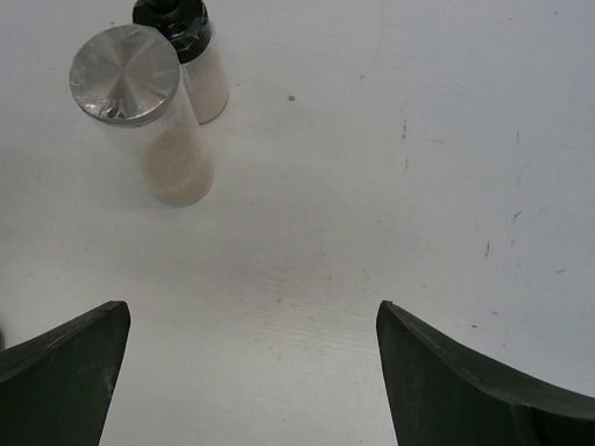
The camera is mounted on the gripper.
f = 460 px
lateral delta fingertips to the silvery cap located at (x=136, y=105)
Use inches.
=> 3.0 inches to the left.
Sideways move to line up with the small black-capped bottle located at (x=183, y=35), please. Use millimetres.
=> 60 millimetres to the left.
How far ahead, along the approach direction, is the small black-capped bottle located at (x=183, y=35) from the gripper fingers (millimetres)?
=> 261 millimetres.
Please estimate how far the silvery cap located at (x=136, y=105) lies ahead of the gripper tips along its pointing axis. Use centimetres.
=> 16.4 centimetres.
